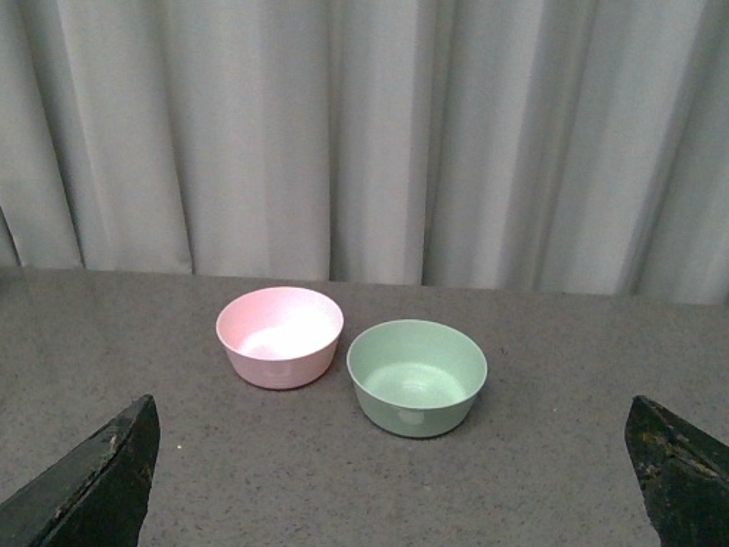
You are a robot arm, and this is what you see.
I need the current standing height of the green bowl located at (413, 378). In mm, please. 45
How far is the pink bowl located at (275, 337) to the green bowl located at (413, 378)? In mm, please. 150
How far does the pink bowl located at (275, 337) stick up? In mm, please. 47
